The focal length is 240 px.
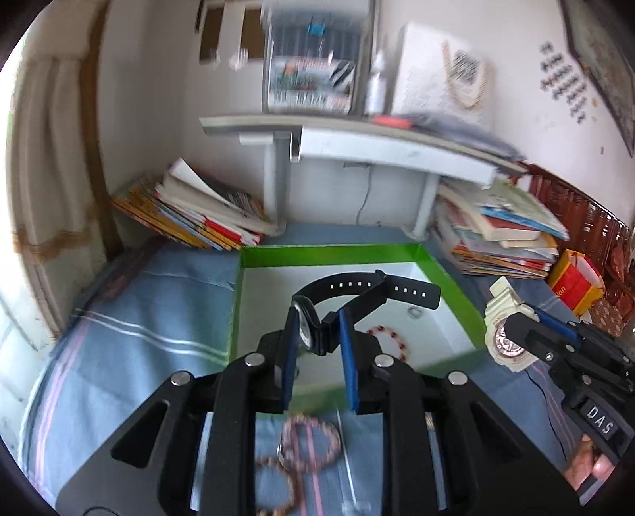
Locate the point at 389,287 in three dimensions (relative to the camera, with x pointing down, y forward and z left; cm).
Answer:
(2.6, 16.8, -5.1)

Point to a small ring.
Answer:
[415,313]

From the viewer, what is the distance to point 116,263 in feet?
1.07

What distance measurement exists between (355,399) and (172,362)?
258 mm

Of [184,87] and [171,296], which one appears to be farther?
[184,87]

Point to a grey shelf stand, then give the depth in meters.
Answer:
(349, 139), 0.221 meters

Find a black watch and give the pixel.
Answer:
(356, 291)

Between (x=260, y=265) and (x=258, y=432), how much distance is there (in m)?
0.22

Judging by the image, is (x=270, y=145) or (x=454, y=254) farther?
(x=454, y=254)

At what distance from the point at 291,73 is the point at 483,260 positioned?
0.49 metres

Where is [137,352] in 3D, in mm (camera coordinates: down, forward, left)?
(127, 225, 226)

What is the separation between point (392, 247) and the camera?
1.179 feet

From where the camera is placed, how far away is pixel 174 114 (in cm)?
40.3

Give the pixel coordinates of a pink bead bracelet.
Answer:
(312, 440)

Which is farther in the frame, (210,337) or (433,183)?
(433,183)

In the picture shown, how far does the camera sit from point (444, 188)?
46.1 cm

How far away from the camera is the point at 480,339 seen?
0.742ft

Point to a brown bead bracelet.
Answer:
(278, 488)

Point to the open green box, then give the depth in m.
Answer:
(337, 250), 0.344 m

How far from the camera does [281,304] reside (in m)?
0.32

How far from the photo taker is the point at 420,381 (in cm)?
7.1

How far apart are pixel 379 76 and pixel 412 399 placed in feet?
1.37

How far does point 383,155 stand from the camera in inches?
9.10
